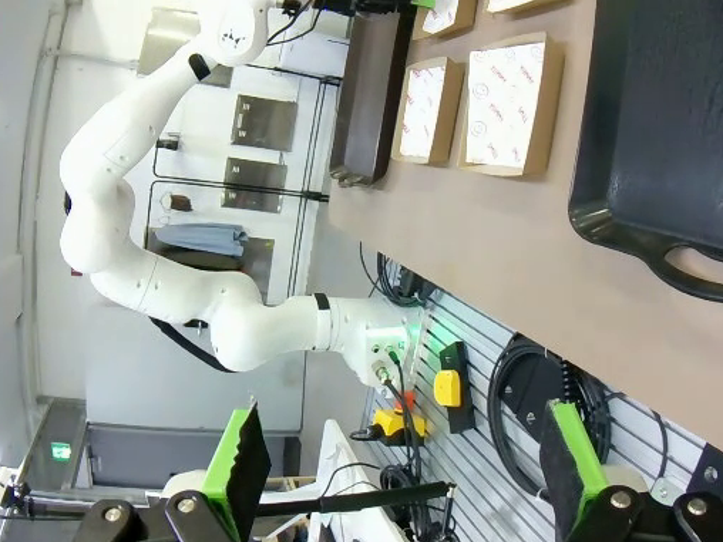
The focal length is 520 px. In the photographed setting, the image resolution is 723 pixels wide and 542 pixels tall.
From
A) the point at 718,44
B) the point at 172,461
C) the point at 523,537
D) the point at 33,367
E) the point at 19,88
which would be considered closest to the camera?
the point at 718,44

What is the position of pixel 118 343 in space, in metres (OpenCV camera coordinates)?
(-2.083, 0.613, 4.073)

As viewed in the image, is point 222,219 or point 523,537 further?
point 222,219

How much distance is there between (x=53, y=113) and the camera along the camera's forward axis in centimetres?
352.0

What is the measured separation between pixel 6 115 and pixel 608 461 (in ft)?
12.28

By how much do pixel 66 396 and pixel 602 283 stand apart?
475.8 cm

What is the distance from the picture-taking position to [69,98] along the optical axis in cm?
353.9

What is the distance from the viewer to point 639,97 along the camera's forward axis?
1.143 ft

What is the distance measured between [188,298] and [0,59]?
290.6 centimetres

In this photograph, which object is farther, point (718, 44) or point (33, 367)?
point (33, 367)

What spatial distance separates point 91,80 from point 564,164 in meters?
4.16

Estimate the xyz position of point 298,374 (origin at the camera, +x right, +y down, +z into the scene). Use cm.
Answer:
(-57.3, 92.8, 455.1)

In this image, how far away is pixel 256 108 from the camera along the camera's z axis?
156.76 inches

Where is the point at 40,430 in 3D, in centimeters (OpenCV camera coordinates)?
(-283.0, 137.4, 377.9)

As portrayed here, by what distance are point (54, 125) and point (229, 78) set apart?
4.904ft

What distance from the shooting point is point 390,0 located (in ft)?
2.26

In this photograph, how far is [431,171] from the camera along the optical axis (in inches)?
27.04

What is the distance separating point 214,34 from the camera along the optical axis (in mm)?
669

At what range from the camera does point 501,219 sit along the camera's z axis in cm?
52.8

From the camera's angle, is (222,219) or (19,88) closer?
(19,88)

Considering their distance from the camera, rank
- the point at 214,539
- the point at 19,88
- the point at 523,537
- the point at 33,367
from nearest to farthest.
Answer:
the point at 214,539, the point at 523,537, the point at 19,88, the point at 33,367

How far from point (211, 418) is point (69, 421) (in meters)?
1.34

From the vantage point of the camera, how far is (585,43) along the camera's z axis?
0.41m
